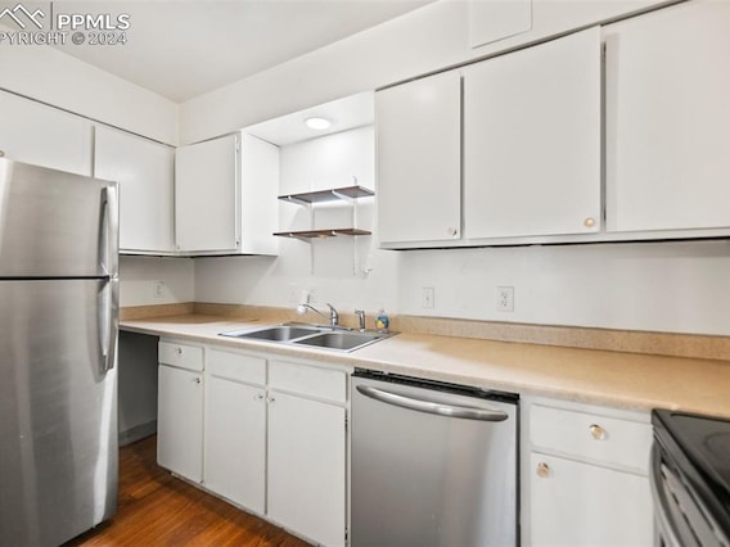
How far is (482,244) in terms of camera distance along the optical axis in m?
1.49

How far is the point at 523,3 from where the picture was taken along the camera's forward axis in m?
1.38

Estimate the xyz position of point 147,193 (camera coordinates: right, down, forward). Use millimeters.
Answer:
(-1514, -561, 2481)

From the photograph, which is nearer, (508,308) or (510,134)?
(510,134)

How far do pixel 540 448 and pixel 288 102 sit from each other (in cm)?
216

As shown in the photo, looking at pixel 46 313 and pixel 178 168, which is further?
pixel 178 168

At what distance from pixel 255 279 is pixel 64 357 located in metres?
1.23

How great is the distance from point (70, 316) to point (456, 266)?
1.82 meters

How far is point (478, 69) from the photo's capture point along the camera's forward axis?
57.8 inches

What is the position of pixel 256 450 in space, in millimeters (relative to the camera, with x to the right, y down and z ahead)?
(-522, 857, 1696)

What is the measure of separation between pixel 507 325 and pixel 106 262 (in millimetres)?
1950

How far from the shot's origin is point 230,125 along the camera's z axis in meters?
2.40

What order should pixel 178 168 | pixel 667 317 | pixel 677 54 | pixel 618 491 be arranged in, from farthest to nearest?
pixel 178 168
pixel 667 317
pixel 677 54
pixel 618 491

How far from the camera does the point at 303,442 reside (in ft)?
5.04

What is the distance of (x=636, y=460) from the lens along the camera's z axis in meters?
0.91

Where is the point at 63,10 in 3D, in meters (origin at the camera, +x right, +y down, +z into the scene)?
(-1.53, -1.34, 1.83)

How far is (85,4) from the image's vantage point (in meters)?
1.78

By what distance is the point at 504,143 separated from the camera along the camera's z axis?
1.42 meters

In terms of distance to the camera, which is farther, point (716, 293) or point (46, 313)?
point (46, 313)

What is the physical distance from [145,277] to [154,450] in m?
1.25

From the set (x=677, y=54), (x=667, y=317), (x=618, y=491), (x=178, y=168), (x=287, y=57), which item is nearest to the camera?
(x=618, y=491)

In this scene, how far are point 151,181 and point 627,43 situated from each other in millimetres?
2790

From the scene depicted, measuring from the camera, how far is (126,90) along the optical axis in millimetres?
2433
